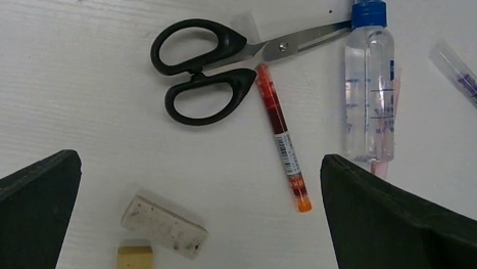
Query: is the purple-inked pen left of the jaws
Result: No
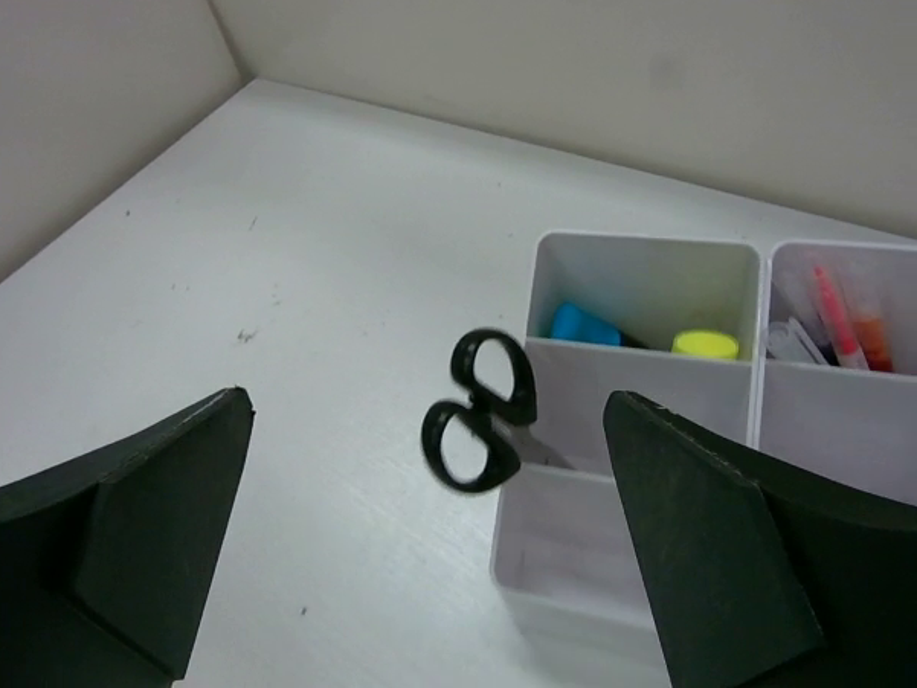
Query: is the organiser near (836, 421) left of the jaws
Result: No
